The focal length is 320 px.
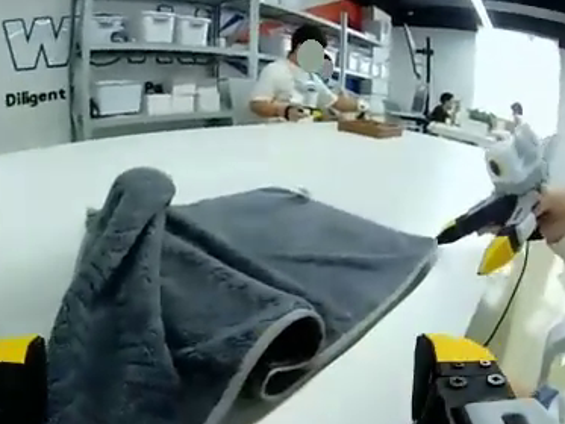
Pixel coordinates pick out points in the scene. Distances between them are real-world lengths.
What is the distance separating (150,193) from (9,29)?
264.8 cm

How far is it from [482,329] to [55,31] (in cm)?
298.0

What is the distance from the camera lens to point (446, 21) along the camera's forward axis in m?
4.870

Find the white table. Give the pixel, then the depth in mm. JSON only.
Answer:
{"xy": [24, 230], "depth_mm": 348}

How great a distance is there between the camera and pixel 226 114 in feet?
8.701

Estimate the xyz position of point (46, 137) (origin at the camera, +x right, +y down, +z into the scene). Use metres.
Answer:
(-1.909, -0.616, 2.056)

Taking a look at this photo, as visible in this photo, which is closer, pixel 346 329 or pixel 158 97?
pixel 346 329

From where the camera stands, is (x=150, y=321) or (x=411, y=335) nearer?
(x=150, y=321)

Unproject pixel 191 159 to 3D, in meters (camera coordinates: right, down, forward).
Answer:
(-0.231, -0.134, 0.791)

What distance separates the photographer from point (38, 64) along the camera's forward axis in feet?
5.912

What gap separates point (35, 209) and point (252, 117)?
1713 millimetres

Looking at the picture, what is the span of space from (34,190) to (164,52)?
8.726ft

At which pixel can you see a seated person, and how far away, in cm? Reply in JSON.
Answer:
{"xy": [287, 77], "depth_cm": 183.0}

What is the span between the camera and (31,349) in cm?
7.6

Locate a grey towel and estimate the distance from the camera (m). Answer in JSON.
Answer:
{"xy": [220, 289], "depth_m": 0.252}

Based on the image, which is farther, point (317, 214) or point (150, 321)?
point (317, 214)

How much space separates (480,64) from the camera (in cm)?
487.3

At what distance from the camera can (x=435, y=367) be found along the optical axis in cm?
8.5

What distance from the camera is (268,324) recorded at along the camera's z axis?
0.605ft

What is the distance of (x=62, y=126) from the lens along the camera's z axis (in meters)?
2.140
